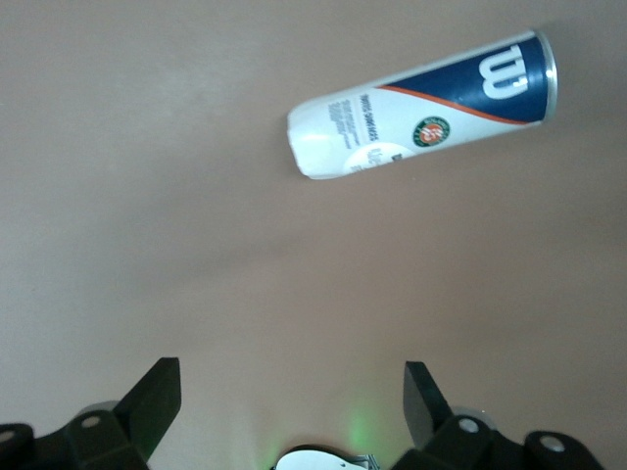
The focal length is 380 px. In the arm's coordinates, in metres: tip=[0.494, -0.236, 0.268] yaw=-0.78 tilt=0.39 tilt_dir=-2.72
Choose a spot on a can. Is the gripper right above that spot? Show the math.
Can: pixel (491, 90)
Spot straight below the gripper: (344, 183)
Gap right in the image: about 0.117 m
Gap up in the image: about 0.101 m
Image right, in the arm's axes = (cos(yaw), sin(yaw)) = (cos(-0.78), sin(-0.78)) = (0.711, -0.703)
Image up, in the arm's axes = (-sin(yaw), cos(yaw)) = (0.703, 0.711)
Move = gap right * image right + gap up * image up = 0.117 * (0.711, -0.703) + 0.101 * (0.703, 0.711) = (0.154, -0.010) m
New position = tip + move = (0.494, -0.236) + (0.154, -0.010) = (0.648, -0.246) m
Length of the move = sqrt(0.154^2 + (-0.010)^2) = 0.154 m
Lined up (within 0.02 m)? 0.154 >= 0.02, so no
